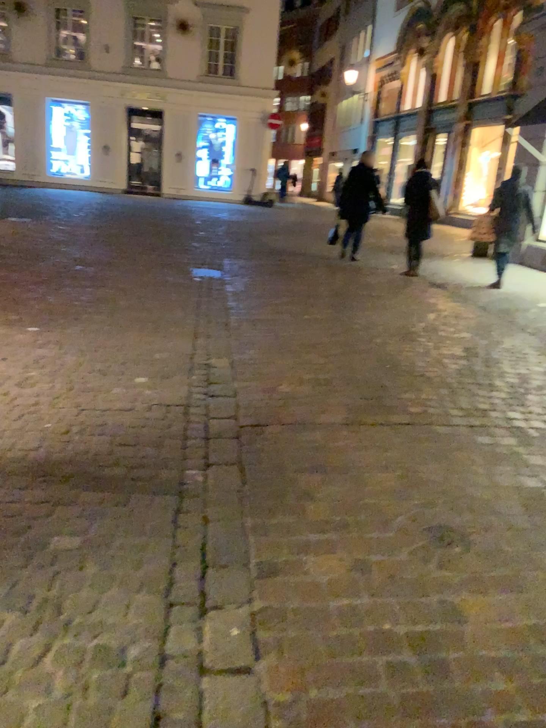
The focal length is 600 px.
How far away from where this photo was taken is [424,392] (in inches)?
149

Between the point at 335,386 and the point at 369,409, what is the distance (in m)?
0.37

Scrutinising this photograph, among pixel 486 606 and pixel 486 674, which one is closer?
pixel 486 674

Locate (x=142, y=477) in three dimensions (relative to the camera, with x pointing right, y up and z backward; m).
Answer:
(-0.54, -0.51, -2.52)

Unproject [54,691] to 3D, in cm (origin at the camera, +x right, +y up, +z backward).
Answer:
(-53, -82, -148)

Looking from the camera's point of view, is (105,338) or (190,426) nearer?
(190,426)

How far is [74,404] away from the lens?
314cm

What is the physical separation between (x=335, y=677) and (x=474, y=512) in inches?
43.3

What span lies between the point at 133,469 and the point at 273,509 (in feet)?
2.09

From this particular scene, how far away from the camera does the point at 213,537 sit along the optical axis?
2168 mm

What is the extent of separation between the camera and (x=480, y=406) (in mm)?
3668

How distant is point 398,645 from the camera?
1729 millimetres

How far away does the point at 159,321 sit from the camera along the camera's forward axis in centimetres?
485

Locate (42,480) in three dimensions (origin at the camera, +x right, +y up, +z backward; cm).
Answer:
(-91, -49, -240)

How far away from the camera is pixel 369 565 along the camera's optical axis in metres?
2.07

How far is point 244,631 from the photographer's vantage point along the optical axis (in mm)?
1747

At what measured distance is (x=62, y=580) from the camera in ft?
6.12

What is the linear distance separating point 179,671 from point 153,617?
0.21 meters

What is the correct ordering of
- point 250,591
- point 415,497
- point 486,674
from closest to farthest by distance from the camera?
point 486,674 → point 250,591 → point 415,497

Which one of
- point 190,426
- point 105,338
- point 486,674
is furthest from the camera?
point 105,338

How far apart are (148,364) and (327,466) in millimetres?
1600

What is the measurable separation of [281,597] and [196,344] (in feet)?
8.83
